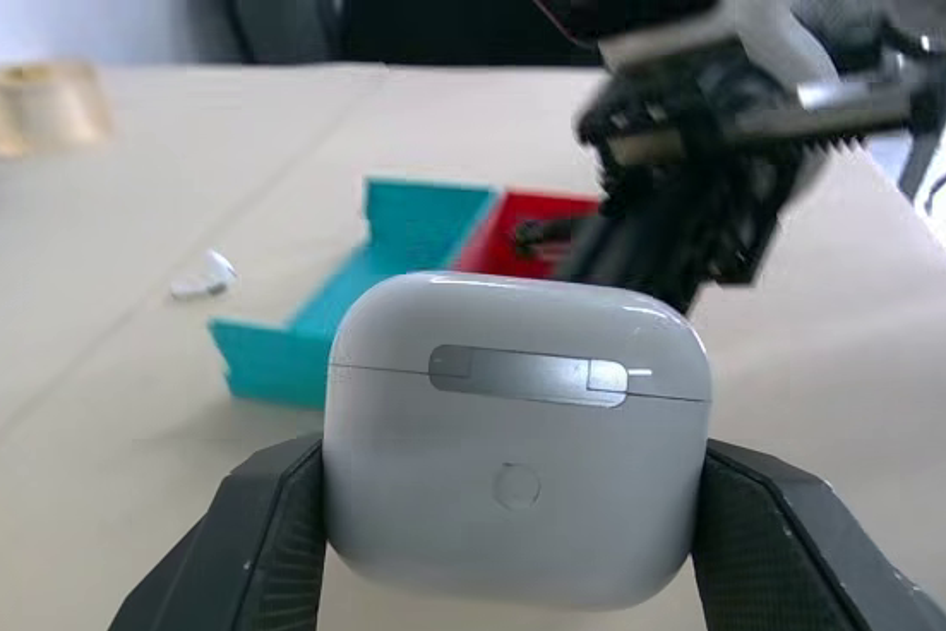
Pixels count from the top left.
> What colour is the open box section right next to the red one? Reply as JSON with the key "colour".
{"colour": "teal"}
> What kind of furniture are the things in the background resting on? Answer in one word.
Table
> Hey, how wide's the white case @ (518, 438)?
0.052 m
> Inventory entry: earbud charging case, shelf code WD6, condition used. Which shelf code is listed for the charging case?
The charging case is listed under shelf code WD6.
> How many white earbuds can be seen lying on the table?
Just one
